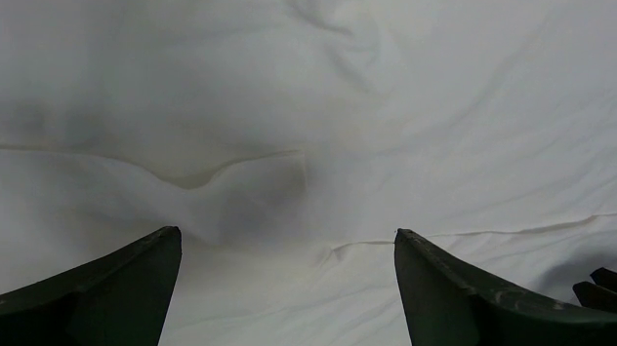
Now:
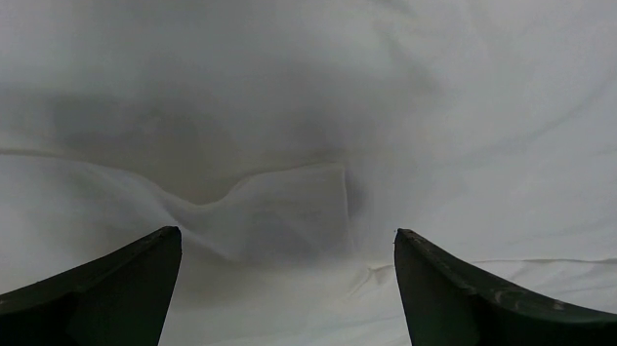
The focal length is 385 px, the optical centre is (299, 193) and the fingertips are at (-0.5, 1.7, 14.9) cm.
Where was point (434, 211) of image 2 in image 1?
[380, 194]
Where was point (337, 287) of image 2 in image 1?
[304, 265]
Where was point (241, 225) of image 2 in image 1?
[223, 209]
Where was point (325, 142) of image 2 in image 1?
[288, 134]
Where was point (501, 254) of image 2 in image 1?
[439, 230]
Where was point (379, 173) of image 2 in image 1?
[336, 162]
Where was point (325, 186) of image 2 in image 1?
[290, 173]
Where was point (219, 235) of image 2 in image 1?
[204, 218]
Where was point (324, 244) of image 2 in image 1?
[291, 225]
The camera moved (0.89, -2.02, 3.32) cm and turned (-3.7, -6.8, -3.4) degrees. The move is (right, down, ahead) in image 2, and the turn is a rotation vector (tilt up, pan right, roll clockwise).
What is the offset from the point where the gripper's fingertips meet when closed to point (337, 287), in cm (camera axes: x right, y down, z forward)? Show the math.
Match in image 1: (304, 265)
Lens distortion: small
With the camera's turn undone = (304, 265) rotated by (3.7, 6.8, 3.4) degrees = (346, 242)
Parallax in y = 242 − 287 = -45 px
Pixels from centre = 242 − 193 = 49 px
Depth = (focal length × move down − pixels from centre × move ahead) / parallax = (385 × (-2.02) − 49 × 3.32) / (-45) = (-777.7 − 162.68) / (-45) = -940.38 / (-45) = 20.9 cm
Right of the camera = (x − centre x) × depth / focal length = (337 − 299) × 20.9 / 385 = 2.1 cm
Down from the camera = (y − centre y) × depth / focal length = (287 − 193) × 20.9 / 385 = 5.1 cm
Offset = (right, down, depth) − fingertips = (2.1, 5.1, 20.9) − (-0.5, 1.7, 14.9) = (2.6, 3.4, 6.0) cm
Would closing now pinch that exact spot? no
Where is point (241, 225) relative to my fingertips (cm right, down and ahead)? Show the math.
Match in image 1: (223, 209)
Lens distortion: small
With the camera's turn undone = (223, 209) rotated by (3.7, 6.8, 3.4) degrees = (270, 181)
Parallax in y = 181 − 225 = -44 px
Pixels from centre = 181 − 193 = -12 px
Depth = (focal length × move down − pixels from centre × move ahead) / parallax = (385 × (-2.02) − (-12) × 3.32) / (-44) = (-777.7 − (-39.84)) / (-44) = -737.86 / (-44) = 16.8 cm
Right of the camera = (x − centre x) × depth / focal length = (241 − 299) × 16.8 / 385 = -2.5 cm
Down from the camera = (y − centre y) × depth / focal length = (225 − 193) × 16.8 / 385 = 1.4 cm
Offset = (right, down, depth) − fingertips = (-2.5, 1.4, 16.8) − (-0.5, 1.7, 14.9) = (-2.0, -0.3, 1.9) cm
Would closing now pinch that exact spot? maybe
